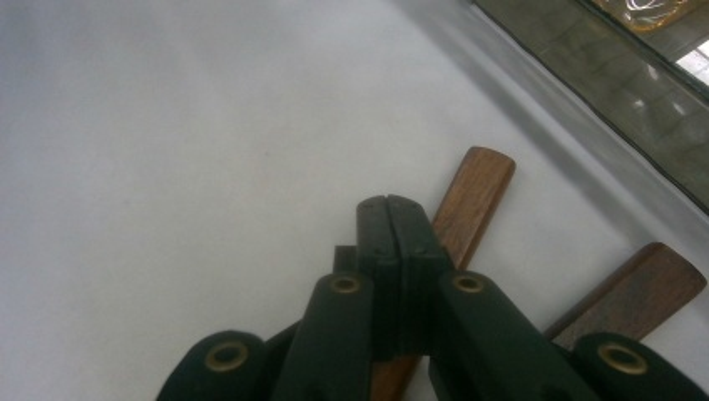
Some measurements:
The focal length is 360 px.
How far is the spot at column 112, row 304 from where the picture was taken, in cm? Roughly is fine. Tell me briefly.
The distance from the camera to the spot at column 112, row 304 is 12 cm.
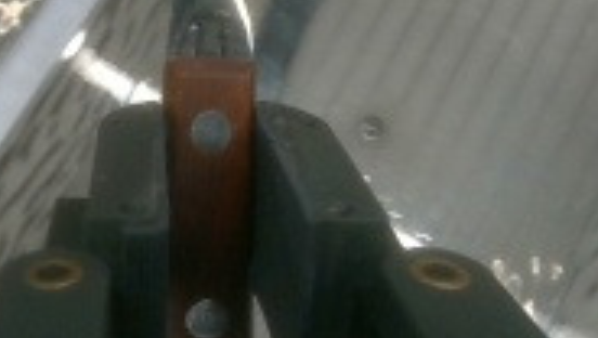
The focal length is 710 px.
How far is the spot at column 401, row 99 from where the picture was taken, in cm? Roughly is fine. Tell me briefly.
The distance from the camera to the spot at column 401, row 99 is 25 cm.
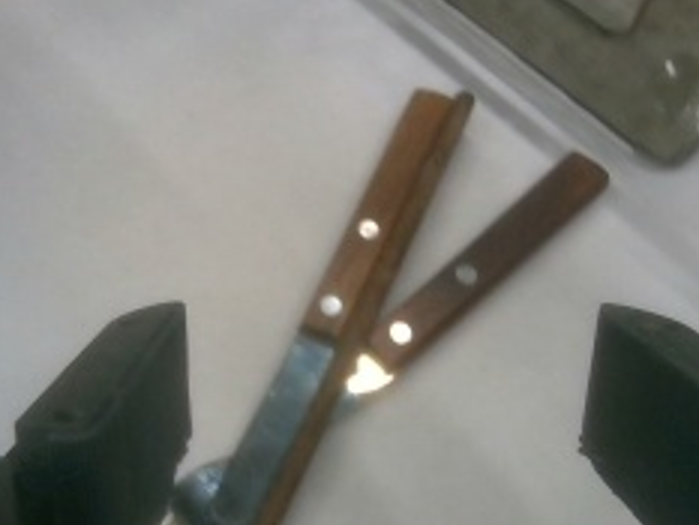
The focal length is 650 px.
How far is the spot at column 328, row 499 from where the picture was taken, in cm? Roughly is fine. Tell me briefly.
The distance from the camera to the spot at column 328, row 499 is 17 cm.
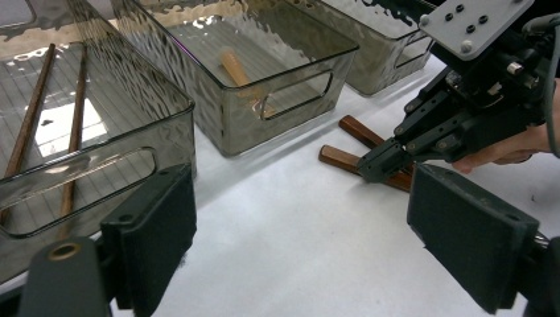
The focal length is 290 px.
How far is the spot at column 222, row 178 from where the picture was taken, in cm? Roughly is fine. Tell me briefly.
The distance from the camera to the spot at column 222, row 178 is 24 cm.
